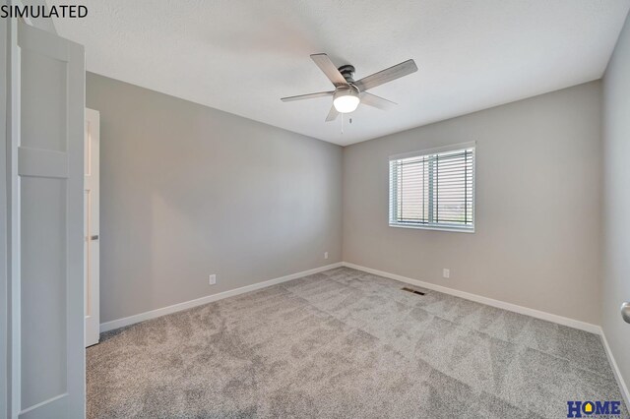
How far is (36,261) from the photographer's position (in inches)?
36.3

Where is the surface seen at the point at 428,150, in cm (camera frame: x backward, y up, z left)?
(-343, 86, -167)

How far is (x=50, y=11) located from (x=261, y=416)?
112 inches

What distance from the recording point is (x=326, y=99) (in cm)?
268

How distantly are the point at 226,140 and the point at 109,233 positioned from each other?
163cm

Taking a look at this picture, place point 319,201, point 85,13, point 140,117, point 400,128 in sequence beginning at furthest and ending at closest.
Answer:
point 319,201 > point 400,128 > point 140,117 > point 85,13

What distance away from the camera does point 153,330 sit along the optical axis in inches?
89.8

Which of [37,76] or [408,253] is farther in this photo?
[408,253]

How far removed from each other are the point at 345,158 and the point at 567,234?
3.29 m

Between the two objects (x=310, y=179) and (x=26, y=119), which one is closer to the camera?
(x=26, y=119)

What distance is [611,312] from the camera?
6.10 feet

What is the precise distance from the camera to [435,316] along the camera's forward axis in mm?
2600

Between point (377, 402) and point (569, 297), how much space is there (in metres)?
2.41

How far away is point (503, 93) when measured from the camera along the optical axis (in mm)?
2521

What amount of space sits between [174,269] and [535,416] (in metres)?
3.25

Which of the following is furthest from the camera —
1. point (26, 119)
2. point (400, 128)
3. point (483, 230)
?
point (400, 128)

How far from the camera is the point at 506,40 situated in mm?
1727

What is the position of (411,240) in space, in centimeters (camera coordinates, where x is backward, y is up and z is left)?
(-367, -49, -152)

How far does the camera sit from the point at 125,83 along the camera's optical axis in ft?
7.78

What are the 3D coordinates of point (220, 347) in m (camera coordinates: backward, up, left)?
(-2.03, -1.20, 0.81)

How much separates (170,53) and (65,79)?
1.22 meters

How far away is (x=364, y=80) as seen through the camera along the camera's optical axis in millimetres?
1817

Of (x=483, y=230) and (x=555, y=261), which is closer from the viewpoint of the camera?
(x=555, y=261)
